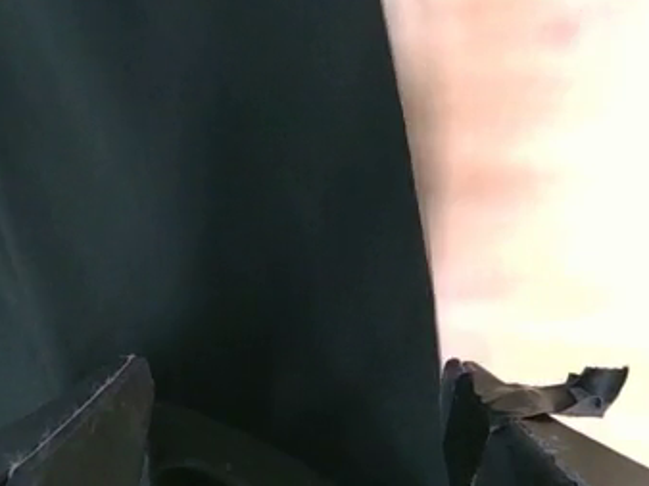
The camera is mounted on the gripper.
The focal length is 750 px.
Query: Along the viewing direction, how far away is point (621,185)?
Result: 19.6 cm
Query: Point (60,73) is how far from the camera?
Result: 20.5 cm
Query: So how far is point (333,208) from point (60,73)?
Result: 8.3 cm
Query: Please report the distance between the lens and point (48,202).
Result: 21.7 cm
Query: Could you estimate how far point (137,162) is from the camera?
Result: 20.8 cm
